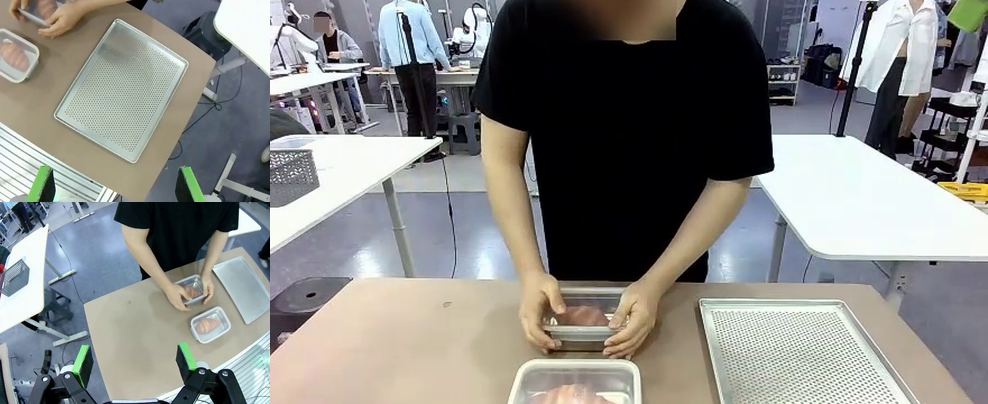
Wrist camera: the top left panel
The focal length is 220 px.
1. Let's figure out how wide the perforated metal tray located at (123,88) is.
approximately 30.9 cm
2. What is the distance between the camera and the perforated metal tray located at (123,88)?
approximately 71.9 cm
